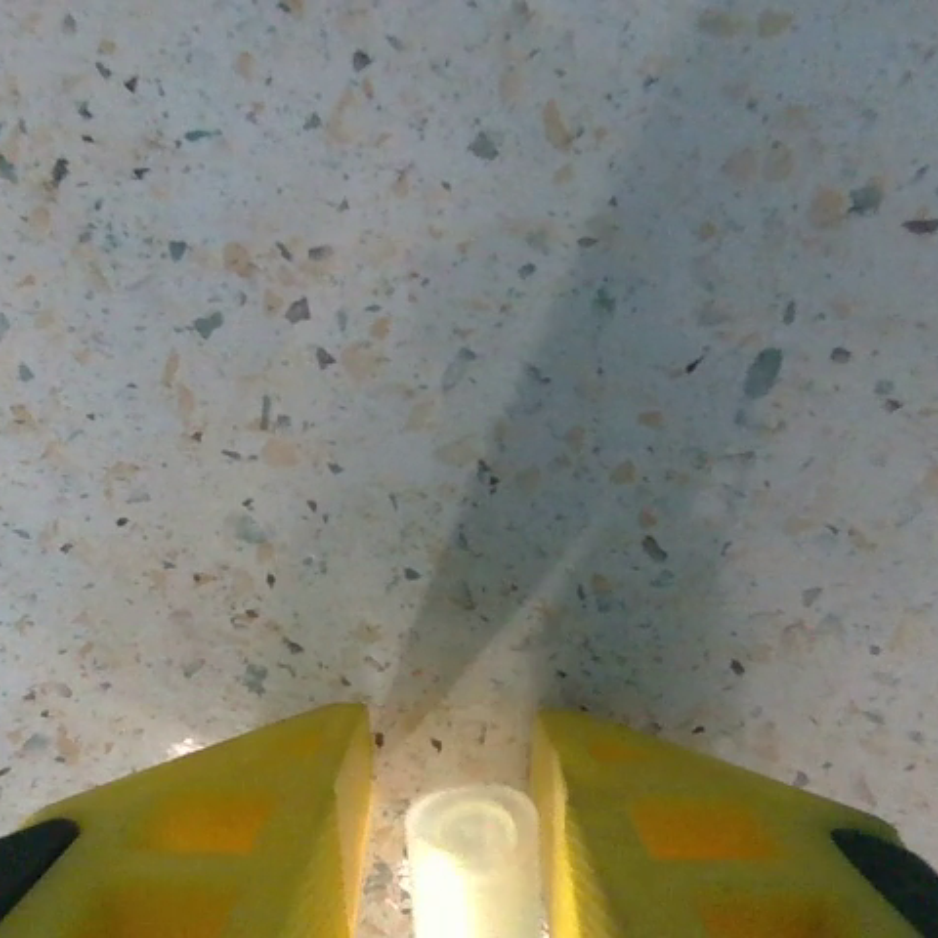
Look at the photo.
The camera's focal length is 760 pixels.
Give the horizontal offset in the image from the fingertips to the pale translucent cap at (471, 860). I need it in inches. 0.1 in to the right.
